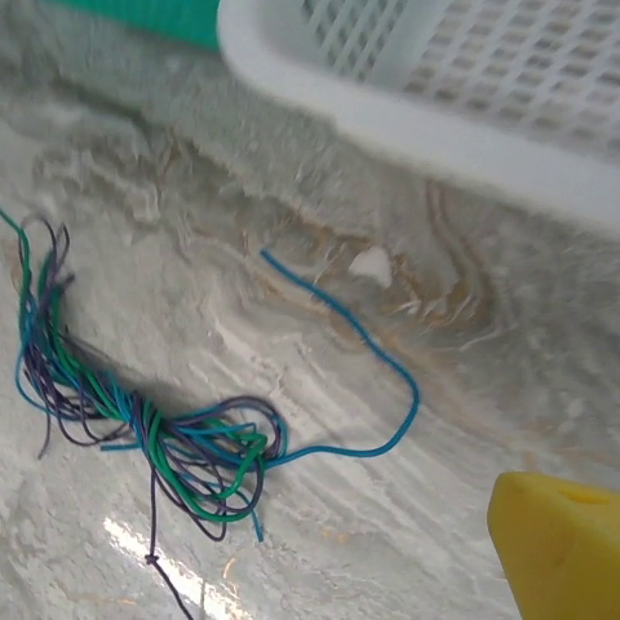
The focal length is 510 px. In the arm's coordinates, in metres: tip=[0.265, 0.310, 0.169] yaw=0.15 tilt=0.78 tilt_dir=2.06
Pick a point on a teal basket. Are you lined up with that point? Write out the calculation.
Teal basket: at (187, 20)
Where the gripper would land if lowered vertically: (342, 474)
Error right in the image ≈ -0.057 m
Error up in the image ≈ 0.230 m
Image right, in the arm's axes = (cos(yaw), sin(yaw)) = (cos(0.15), sin(0.15)) = (0.989, 0.149)
Image up, in the arm's axes = (-sin(yaw), cos(yaw)) = (-0.149, 0.989)
Move = error right × image right + error up × image up = -0.057 × (0.989, 0.149) + 0.230 × (-0.149, 0.989) = (-0.091, 0.219) m
Target = tip + move = (0.265, 0.310) + (-0.091, 0.219) = (0.174, 0.529) m
Length of the move = √((-0.091)² + 0.219²) = 0.237 m
Lined up (within 0.02 m)? 0.237 ≥ 0.02, so no
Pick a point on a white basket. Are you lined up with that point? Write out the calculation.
White basket: at (512, 97)
Where the gripper would land if lowered vertically: (342, 474)
Error right in the image ≈ 0.093 m
Error up in the image ≈ 0.169 m
Image right, in the arm's axes = (cos(yaw), sin(yaw)) = (cos(0.15), sin(0.15)) = (0.989, 0.149)
Image up, in the arm's axes = (-sin(yaw), cos(yaw)) = (-0.149, 0.989)
Move = error right × image right + error up × image up = 0.093 × (0.989, 0.149) + 0.169 × (-0.149, 0.989) = (0.067, 0.181) m
Target = tip + move = (0.265, 0.310) + (0.067, 0.181) = (0.332, 0.491) m
Length of the move = √(0.067² + 0.181²) = 0.193 m
Lined up (within 0.02 m)? 0.193 ≥ 0.02, so no
